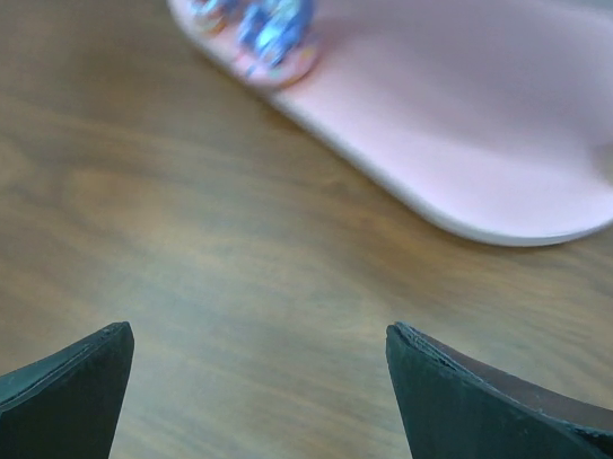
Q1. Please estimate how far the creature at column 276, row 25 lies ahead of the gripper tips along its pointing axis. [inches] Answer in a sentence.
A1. The approach depth from the fingertips to the creature at column 276, row 25 is about 9.0 inches.

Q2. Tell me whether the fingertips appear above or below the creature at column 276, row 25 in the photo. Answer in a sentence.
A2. The fingertips appear below the creature at column 276, row 25 in the photo.

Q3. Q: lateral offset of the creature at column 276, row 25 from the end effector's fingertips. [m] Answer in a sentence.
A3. In the left-right direction, the creature at column 276, row 25 is displaced from the claw by 0.011 meters right.

